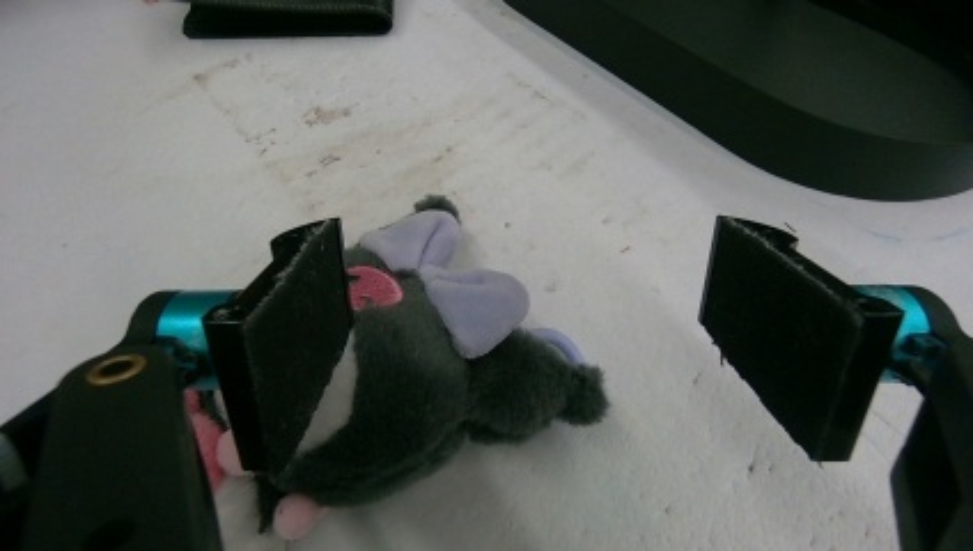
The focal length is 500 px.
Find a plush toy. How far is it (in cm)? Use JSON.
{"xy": [448, 377], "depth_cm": 11.2}
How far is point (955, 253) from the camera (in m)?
0.180
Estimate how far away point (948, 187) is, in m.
0.190
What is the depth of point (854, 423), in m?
0.075
